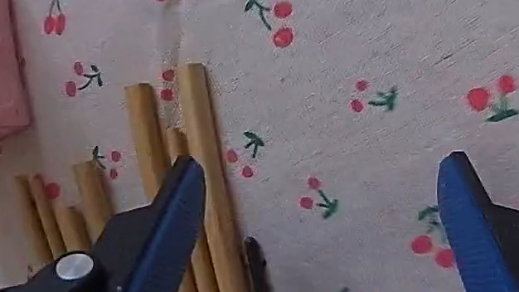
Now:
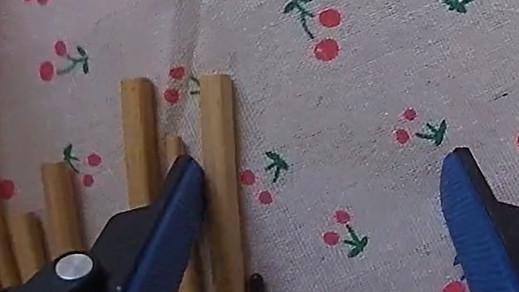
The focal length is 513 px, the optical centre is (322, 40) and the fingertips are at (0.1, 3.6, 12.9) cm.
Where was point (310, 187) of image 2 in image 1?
[284, 159]
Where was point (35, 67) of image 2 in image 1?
[61, 87]
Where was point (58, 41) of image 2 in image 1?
[75, 62]
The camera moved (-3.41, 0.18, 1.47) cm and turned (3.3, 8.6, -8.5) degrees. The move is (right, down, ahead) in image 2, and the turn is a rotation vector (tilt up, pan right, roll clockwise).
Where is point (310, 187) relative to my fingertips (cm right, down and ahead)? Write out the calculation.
Match in image 1: (284, 159)
Lens distortion: small
Corrected for the turn = (284, 159) rotated by (-3.3, -8.6, 8.5) degrees = (184, 181)
Parallax in x = 184 - 310 = -126 px
Pixels from centre = 184 - 322 = -138 px
Depth = (focal length * move right - pixels from centre * move ahead) / parallax = (513 * (-3.41) - (-138) * 1.47) / (-126) = (-1749.33 - (-202.86)) / (-126) = -1546.47 / (-126) = 12.3 cm
Right of the camera = (x - centre x) * depth / focal length = (310 - 322) * 12.3 / 513 = -0.3 cm
Down from the camera = (y - centre y) * depth / focal length = (187 - 40) * 12.3 / 513 = 3.5 cm
Offset = (right, down, depth) - fingertips = (-0.3, 3.5, 12.3) - (0.1, 3.6, 12.9) = (-0.4, -0.1, -0.6) cm
Is that point where the fingertips would close? yes
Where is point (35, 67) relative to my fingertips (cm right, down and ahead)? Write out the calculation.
Match in image 1: (61, 87)
Lens distortion: large, but it has little effect on this depth
Corrected for the turn = (61, 87) rotated by (-3.3, -8.6, 8.5) degrees = (-53, 74)
Parallax in x = -53 - 35 = -88 px
Pixels from centre = -53 - 322 = -375 px
Depth = (focal length * move right - pixels from centre * move ahead) / parallax = (513 * (-3.41) - (-375) * 1.47) / (-88) = (-1749.33 - (-551.25)) / (-88) = -1198.08 / (-88) = 13.6 cm
Right of the camera ≈ -8.6 cm
Down from the camera ≈ 0.8 cm
Offset = (right, down, depth) - fingertips = (-8.6, 0.8, 13.6) - (0.1, 3.6, 12.9) = (-8.7, -2.8, 0.7) cm
Is that point where the fingertips would close? no
